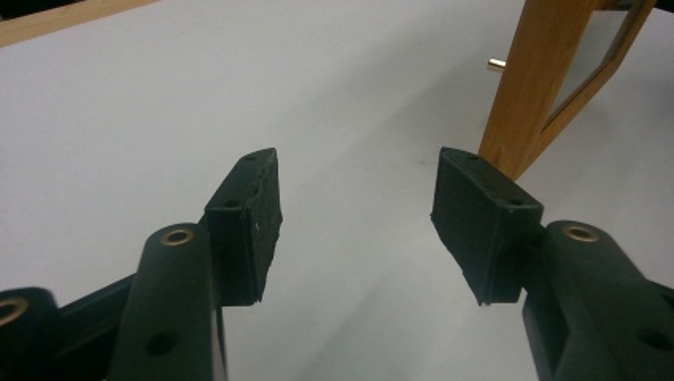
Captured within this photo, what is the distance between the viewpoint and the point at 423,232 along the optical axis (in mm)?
181

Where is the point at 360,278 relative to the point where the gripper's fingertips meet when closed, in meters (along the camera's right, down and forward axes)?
(0.006, 0.046, 0.054)

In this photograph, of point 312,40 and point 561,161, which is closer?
point 561,161

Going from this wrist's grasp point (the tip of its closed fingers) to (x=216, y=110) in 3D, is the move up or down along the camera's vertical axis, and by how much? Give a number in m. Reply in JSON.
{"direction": "up", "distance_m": 0.050}

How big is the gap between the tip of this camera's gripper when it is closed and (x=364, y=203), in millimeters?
85

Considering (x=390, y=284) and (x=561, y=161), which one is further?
(x=561, y=161)

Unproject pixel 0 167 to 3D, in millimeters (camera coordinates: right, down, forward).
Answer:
(-186, -13, 190)

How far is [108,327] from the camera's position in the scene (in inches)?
2.49

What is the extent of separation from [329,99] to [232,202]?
18.6 cm

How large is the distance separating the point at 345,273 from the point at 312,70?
0.573 feet

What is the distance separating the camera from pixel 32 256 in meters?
0.157

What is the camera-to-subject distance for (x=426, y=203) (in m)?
0.194

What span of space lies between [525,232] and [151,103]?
240 mm

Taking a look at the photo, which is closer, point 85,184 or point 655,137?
point 85,184

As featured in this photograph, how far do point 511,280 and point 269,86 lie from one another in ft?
0.720

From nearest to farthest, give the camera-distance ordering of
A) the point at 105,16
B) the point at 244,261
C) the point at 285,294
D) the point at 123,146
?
the point at 244,261 < the point at 285,294 < the point at 123,146 < the point at 105,16

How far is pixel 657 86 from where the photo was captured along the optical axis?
29.5cm

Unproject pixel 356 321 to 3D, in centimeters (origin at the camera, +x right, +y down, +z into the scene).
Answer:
(0.8, 5.6, 14.8)

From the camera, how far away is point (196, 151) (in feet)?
0.681

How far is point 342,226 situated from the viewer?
0.591 ft

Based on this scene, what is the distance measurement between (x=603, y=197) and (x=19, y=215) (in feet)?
1.052

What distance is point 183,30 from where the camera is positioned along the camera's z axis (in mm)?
300

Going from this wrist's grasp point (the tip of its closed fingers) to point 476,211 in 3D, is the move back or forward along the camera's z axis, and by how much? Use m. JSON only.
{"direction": "back", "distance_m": 0.022}

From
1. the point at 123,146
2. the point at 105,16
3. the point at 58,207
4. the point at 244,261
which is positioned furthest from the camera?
the point at 105,16

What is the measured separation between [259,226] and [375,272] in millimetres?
93

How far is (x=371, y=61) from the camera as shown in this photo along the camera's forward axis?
0.944 ft

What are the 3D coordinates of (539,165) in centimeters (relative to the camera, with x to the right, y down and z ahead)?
(13.0, -1.6, 22.0)
